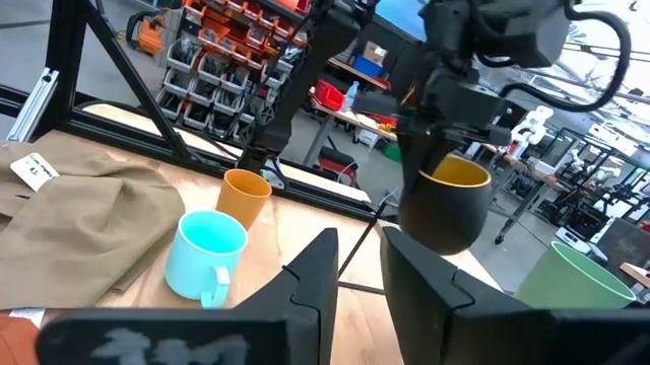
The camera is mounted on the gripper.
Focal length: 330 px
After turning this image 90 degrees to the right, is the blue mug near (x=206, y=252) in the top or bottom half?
top
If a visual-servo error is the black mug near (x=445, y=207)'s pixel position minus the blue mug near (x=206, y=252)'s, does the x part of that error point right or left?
right
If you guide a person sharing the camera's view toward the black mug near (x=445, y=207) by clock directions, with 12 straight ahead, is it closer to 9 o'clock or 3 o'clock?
3 o'clock
